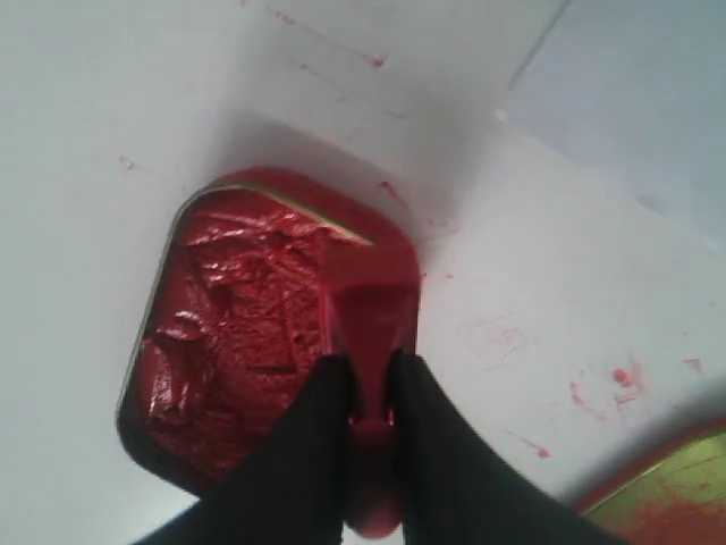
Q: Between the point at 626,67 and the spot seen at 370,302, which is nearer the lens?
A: Closer: the spot seen at 370,302
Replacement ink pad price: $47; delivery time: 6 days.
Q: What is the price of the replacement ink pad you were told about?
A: $47
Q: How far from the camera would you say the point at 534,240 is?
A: Close to 7.0in.
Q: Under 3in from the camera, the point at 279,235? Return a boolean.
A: False
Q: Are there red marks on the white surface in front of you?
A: Yes, there are.
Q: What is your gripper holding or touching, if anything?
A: It is holding a red object with a narrow middle and a rounded end.
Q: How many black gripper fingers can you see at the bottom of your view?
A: Two
